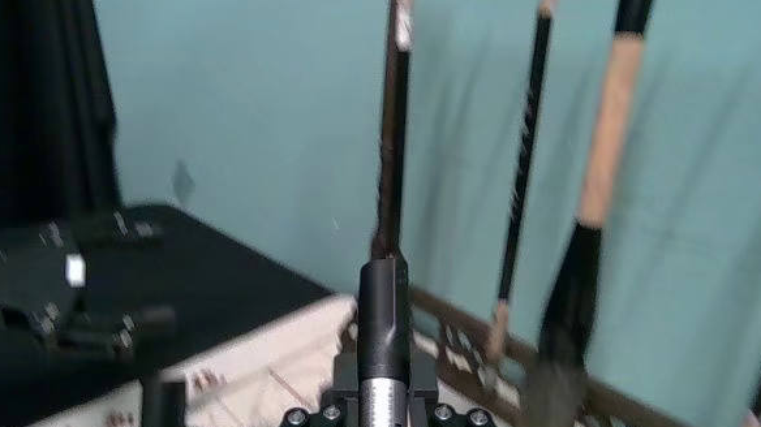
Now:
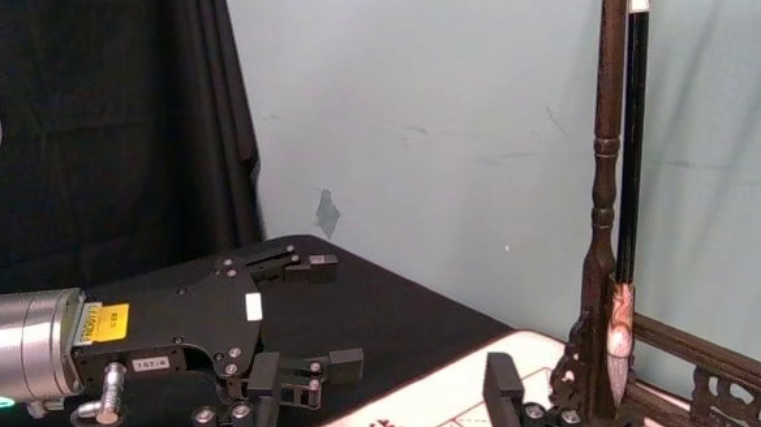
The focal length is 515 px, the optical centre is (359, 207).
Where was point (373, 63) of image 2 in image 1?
[228, 43]
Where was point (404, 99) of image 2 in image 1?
[254, 82]
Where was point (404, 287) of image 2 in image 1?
[248, 255]
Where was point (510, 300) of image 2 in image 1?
[336, 269]
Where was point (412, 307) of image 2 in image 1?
[252, 274]
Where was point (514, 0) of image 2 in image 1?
[347, 7]
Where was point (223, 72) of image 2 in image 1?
[78, 29]
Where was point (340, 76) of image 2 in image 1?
[198, 50]
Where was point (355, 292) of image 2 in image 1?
[200, 259]
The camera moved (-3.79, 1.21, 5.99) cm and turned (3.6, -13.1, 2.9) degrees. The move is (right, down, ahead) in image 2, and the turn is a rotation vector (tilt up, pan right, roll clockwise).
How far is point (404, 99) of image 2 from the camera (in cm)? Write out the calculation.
In image 1: (254, 82)
Lens distortion: small
Corrected for the turn = (254, 82) rotated by (-3.6, 13.1, -2.9) degrees = (369, 120)
Parallax in x = 369 - 404 = -35 px
Pixels from centre = 369 - 359 = 10 px
Depth = (focal length * move right - pixels from centre * move ahead) / parallax = (515 * (-3.79) - 10 * 5.99) / (-35) = (-1951.85 - 59.9) / (-35) = -2011.75 / (-35) = 57.5 cm
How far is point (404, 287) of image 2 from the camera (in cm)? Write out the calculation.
In image 1: (248, 255)
Lens distortion: small
Corrected for the turn = (248, 255) rotated by (-3.6, 13.1, -2.9) degrees = (370, 289)
Parallax in x = 370 - 404 = -34 px
Pixels from centre = 370 - 359 = 11 px
Depth = (focal length * move right - pixels from centre * move ahead) / parallax = (515 * (-3.79) - 11 * 5.99) / (-34) = (-1951.85 - 65.89) / (-34) = -2017.74 / (-34) = 59.3 cm
